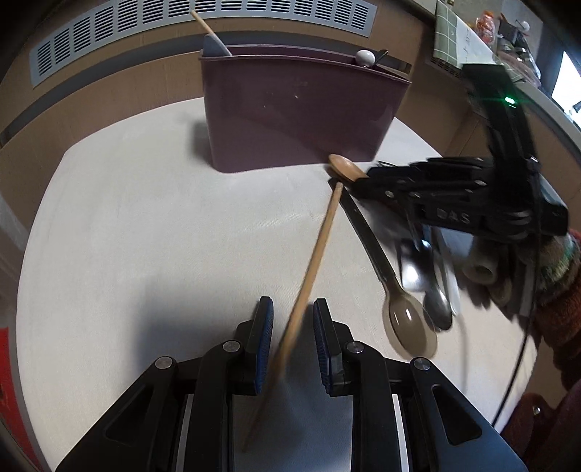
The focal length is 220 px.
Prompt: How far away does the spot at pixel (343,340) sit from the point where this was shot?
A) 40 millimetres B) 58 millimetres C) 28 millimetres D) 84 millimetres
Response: D) 84 millimetres

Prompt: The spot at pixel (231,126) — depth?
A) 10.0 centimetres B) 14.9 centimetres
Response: B) 14.9 centimetres

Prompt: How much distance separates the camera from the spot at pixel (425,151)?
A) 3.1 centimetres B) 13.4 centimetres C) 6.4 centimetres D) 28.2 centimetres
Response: D) 28.2 centimetres

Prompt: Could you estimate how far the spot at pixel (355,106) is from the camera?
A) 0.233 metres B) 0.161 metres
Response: B) 0.161 metres

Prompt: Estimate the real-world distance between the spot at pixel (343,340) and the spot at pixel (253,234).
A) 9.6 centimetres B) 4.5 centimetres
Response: A) 9.6 centimetres

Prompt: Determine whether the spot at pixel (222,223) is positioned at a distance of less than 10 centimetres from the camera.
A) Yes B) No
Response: B) No

